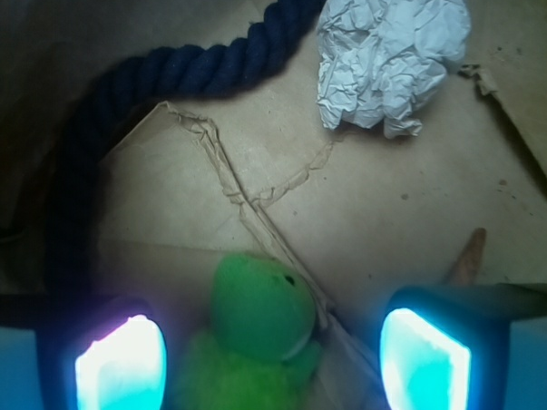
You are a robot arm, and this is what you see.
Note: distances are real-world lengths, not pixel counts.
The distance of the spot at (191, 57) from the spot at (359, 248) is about 10 centimeters.
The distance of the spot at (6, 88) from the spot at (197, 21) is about 7 centimeters.
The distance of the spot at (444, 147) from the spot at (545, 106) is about 4 centimeters.
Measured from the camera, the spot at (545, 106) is 11 centimeters away.
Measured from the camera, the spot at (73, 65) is 10 centimeters away.
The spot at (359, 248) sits 12 centimeters from the camera.
